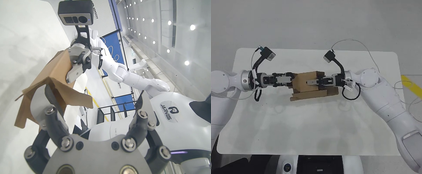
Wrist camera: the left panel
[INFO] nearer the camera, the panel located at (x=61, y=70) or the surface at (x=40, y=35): The panel located at (x=61, y=70).
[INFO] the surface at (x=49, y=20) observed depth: 0.419 m.
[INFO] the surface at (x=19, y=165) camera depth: 0.172 m.
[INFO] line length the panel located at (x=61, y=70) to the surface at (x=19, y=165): 0.282 m.
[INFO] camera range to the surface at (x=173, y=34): 3.609 m.
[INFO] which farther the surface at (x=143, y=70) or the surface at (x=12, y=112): The surface at (x=143, y=70).
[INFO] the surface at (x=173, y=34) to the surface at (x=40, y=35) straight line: 5.042 m.
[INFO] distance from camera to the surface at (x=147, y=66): 5.407 m.
